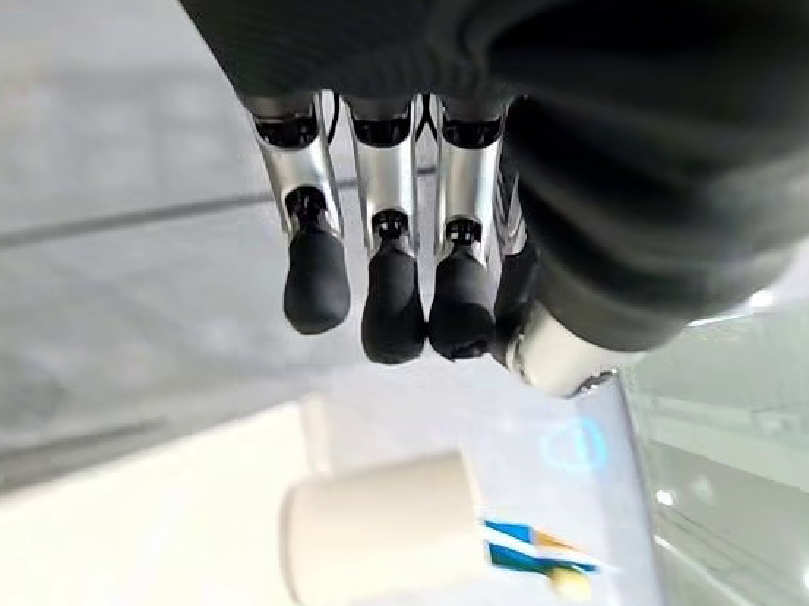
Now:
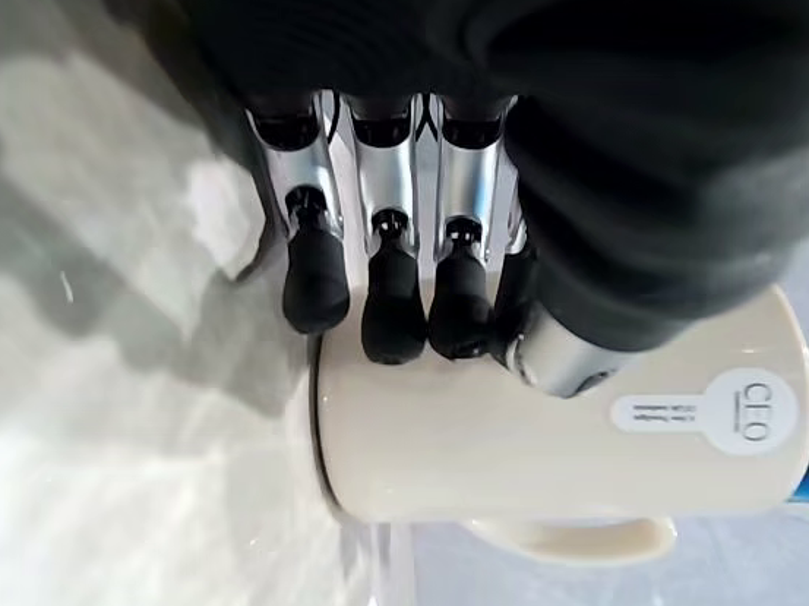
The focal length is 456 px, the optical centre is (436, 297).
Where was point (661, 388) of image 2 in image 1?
[460, 499]
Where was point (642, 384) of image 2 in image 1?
[453, 498]
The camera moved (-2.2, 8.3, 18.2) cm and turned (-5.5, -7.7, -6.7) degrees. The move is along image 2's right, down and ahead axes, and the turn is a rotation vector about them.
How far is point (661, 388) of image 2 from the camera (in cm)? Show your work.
Same point in image 1: (460, 499)
Lens distortion: small
Without the rotation = (460, 499) rotated by (5.5, 7.7, 6.7) degrees = (499, 456)
Shift in x = 499 - 661 = -162 px
Pixels from centre = 499 - 436 = 63 px
Depth = (focal length * move right - pixels from centre * move ahead) / shift = (456 * (-2.2) - 63 * 18.2) / (-162) = (-1003.2 - 1146.6) / (-162) = -2149.8 / (-162) = 13.3 cm
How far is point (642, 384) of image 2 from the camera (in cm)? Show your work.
Same point in image 1: (453, 498)
Lens distortion: small
Without the rotation = (453, 498) rotated by (5.5, 7.7, 6.7) degrees = (493, 454)
Shift in x = 493 - 642 = -149 px
Pixels from centre = 493 - 436 = 57 px
Depth = (focal length * move right - pixels from centre * move ahead) / shift = (456 * (-2.2) - 57 * 18.2) / (-149) = (-1003.2 - 1037.4) / (-149) = -2040.6 / (-149) = 13.7 cm
